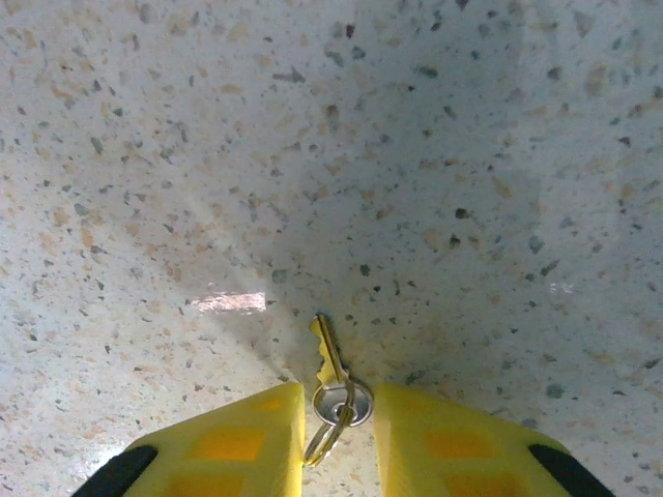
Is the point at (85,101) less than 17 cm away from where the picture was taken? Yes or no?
yes
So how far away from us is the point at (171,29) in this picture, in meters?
0.069 m
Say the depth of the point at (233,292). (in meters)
0.089 m
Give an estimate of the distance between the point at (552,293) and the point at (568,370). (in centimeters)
1.8 cm
